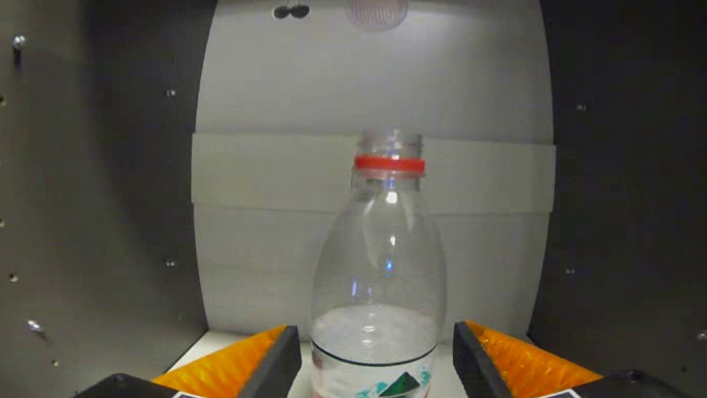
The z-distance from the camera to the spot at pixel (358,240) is 0.132m.
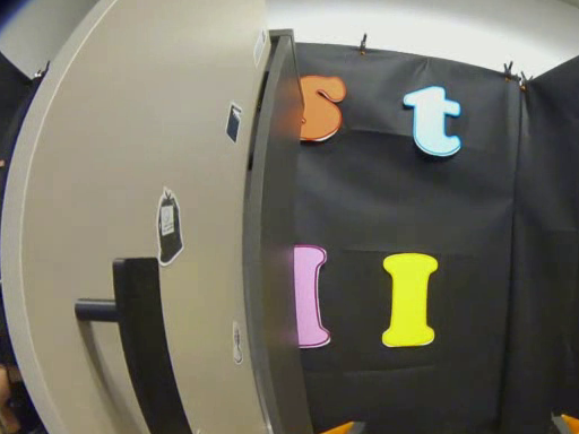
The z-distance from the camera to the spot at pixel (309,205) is 0.904m.
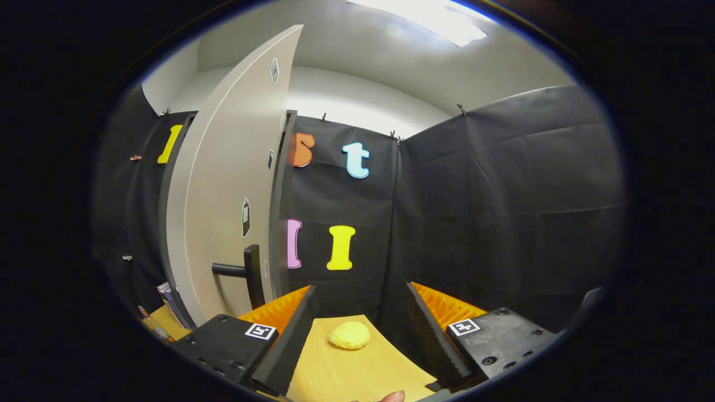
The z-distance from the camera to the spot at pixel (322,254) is 0.876m.
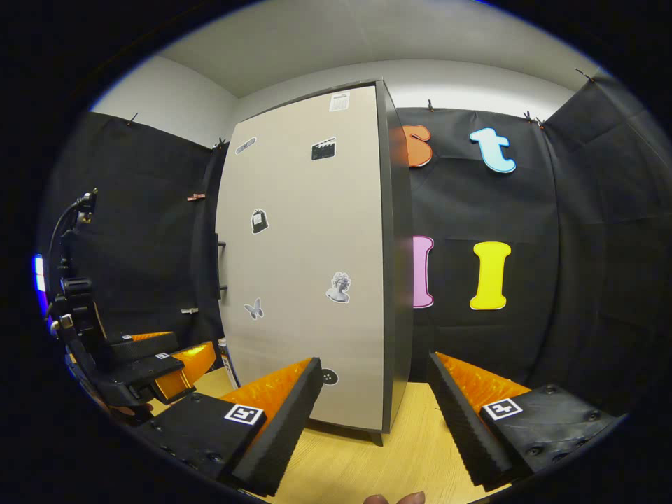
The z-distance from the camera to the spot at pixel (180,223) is 1.013m.
